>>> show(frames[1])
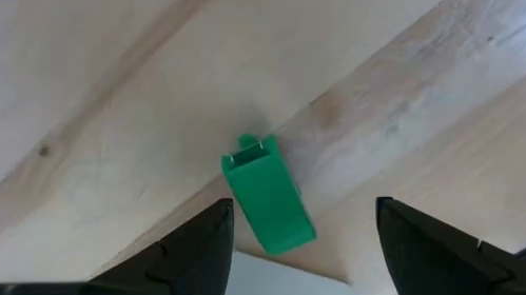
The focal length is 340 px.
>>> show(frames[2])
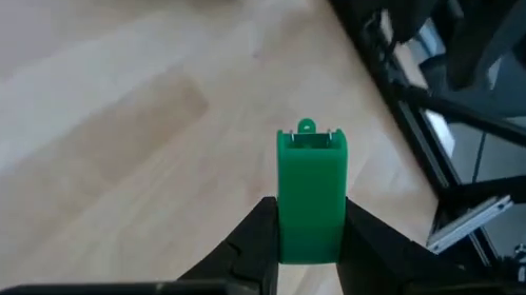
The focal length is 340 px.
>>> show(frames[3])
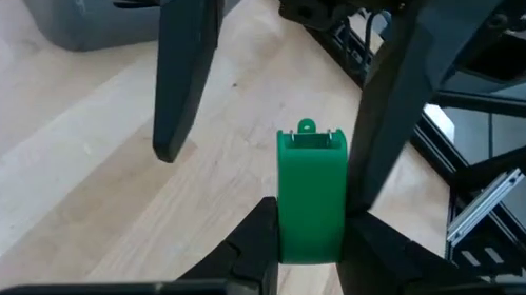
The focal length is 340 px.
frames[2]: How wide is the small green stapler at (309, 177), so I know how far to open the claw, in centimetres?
1.8 cm.

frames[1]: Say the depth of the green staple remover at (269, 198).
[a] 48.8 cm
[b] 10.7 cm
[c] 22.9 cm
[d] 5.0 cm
b

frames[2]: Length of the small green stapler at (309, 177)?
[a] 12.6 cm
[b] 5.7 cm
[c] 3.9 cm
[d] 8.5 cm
c

